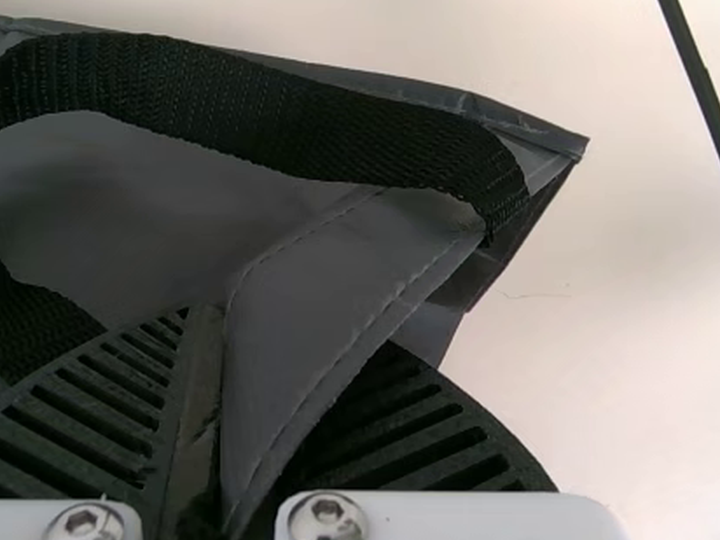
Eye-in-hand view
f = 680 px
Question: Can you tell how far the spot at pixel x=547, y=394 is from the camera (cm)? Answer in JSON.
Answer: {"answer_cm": 40.3}

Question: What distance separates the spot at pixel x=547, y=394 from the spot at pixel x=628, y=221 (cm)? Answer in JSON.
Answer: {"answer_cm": 12.7}

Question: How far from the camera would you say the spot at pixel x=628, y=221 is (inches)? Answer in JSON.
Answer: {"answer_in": 17.6}

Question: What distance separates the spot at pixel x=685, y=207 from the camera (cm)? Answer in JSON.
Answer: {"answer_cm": 46.6}

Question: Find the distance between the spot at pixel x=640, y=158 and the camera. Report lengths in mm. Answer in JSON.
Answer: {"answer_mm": 461}

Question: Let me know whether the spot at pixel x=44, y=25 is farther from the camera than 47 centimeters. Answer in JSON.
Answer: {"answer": false}

